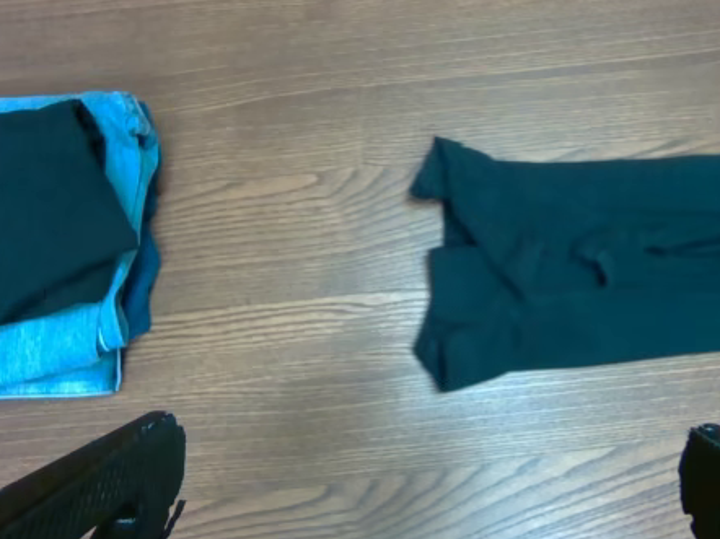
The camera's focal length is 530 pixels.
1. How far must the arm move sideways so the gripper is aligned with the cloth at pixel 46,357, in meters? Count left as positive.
+0.303
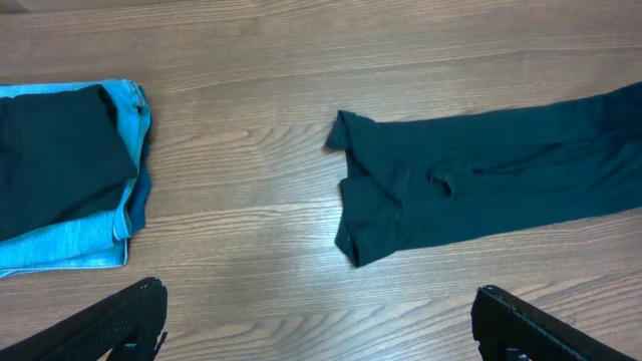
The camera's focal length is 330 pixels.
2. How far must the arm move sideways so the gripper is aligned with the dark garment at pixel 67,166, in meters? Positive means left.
+0.300
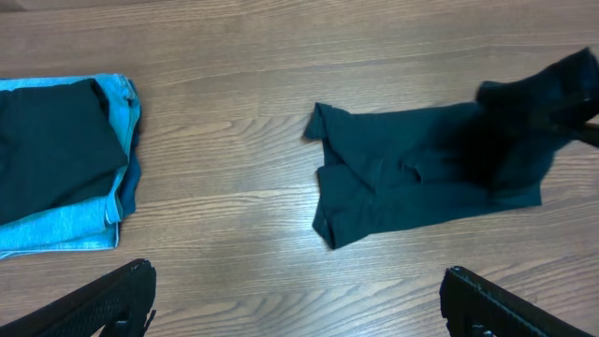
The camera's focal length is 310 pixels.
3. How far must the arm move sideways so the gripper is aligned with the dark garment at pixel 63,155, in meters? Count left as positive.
+0.299
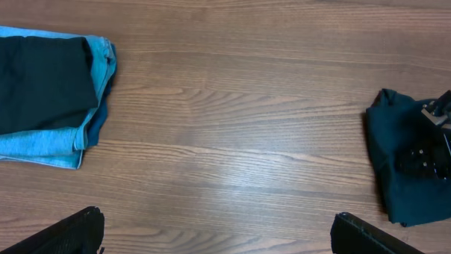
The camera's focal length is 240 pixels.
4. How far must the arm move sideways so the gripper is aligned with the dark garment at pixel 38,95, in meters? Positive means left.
+0.300
